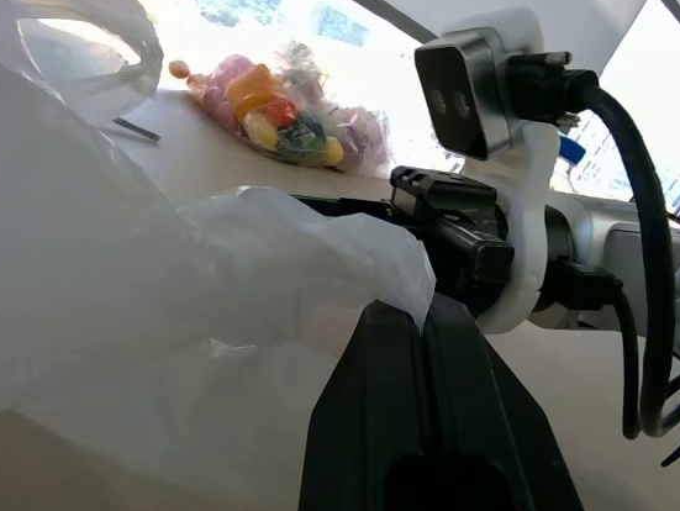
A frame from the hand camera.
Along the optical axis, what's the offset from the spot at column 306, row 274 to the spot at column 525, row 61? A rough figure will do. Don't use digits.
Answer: Six centimetres
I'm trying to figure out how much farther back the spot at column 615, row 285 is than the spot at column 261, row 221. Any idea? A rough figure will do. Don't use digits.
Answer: Eight centimetres
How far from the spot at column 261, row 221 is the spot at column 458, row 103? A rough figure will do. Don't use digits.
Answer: Ten centimetres
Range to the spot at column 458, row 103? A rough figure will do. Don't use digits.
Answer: Seventeen centimetres
